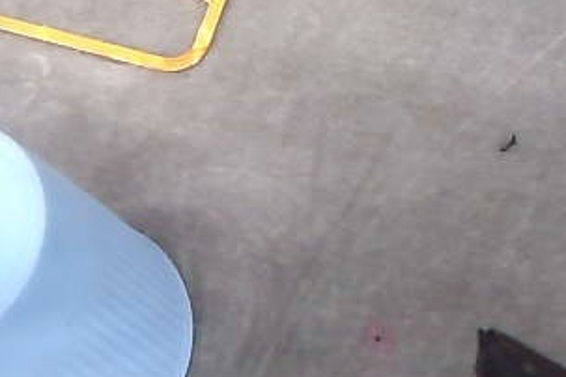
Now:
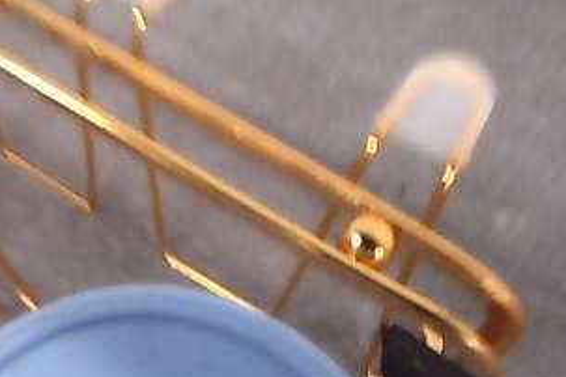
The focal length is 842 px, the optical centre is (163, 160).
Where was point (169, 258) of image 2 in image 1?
out of view
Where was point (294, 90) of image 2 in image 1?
out of view
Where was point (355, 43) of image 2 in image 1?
out of view
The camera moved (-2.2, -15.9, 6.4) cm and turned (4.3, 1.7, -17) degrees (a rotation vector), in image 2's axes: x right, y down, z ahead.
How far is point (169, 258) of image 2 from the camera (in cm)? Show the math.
Same point in image 1: out of view, so can't triangulate
Depth by eye ~ 31.8 cm
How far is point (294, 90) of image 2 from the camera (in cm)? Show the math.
Same point in image 1: out of view, so can't triangulate
Depth by eye ~ 35.9 cm
